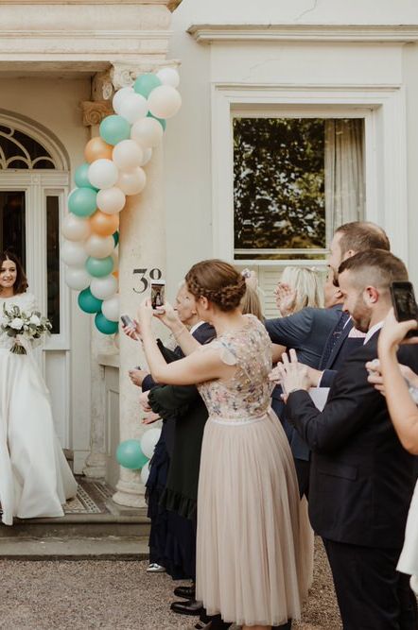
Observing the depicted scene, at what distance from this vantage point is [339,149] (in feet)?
25.9

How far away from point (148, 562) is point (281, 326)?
7.71 ft

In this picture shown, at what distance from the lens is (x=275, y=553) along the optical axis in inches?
155

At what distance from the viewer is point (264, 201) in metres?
7.79

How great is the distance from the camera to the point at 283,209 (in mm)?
7812

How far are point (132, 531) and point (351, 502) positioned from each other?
3.50 m

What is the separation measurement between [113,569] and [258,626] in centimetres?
209

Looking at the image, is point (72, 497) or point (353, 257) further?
point (72, 497)

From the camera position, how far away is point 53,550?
6.16m

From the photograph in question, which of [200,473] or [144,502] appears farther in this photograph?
[144,502]

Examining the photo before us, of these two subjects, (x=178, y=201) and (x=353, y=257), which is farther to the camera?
(x=178, y=201)

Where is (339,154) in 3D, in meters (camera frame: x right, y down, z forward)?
(1.09, -1.35, 7.90)

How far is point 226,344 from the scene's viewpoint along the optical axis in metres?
3.88

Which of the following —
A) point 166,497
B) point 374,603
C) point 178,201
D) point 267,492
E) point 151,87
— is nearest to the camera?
point 374,603

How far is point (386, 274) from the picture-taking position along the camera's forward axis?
3137 millimetres

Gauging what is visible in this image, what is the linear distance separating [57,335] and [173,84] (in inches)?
110

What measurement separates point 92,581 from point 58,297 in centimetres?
316

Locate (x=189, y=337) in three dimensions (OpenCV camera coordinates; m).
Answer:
(-0.09, 0.10, 4.33)

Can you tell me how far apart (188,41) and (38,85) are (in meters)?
1.40

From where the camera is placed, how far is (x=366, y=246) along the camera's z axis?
396 centimetres

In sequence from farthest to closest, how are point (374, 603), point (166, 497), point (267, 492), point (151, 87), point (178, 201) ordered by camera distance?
point (178, 201)
point (151, 87)
point (166, 497)
point (267, 492)
point (374, 603)

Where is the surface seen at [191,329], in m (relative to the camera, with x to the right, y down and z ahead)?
(-0.09, 0.08, 5.01)

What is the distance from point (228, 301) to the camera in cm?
396
